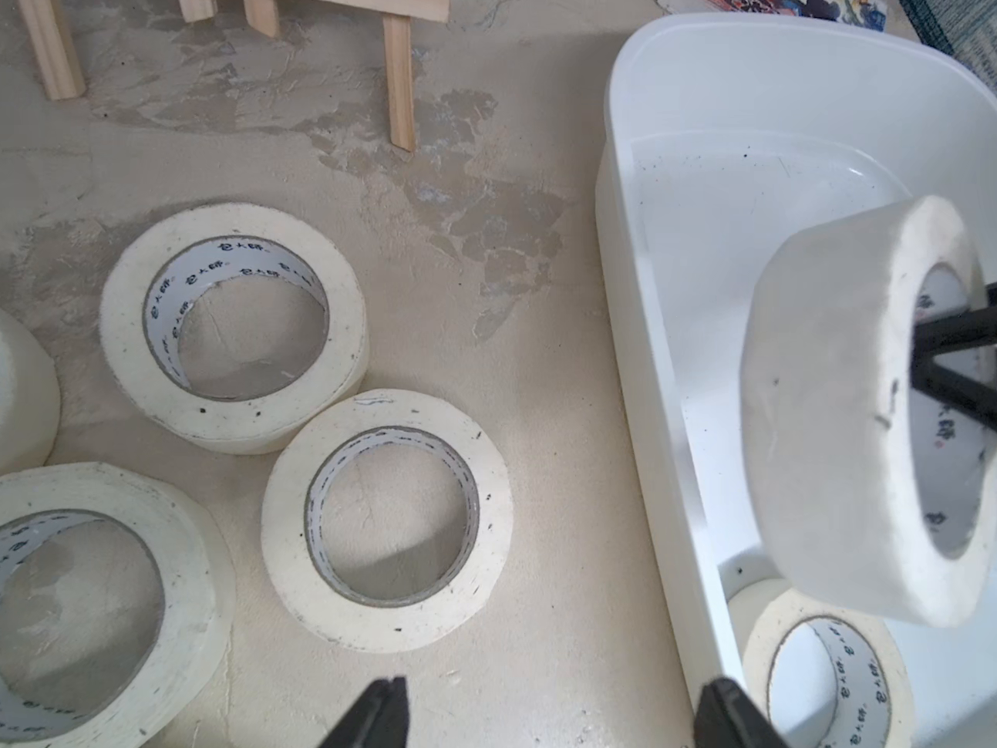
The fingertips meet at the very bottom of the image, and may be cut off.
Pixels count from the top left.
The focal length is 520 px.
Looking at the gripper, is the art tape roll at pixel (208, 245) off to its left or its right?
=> left
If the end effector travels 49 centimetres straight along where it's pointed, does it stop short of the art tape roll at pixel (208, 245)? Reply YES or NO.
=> NO
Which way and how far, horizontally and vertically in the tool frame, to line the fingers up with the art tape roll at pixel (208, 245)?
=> 17.1 centimetres to the left, then 4.1 centimetres up
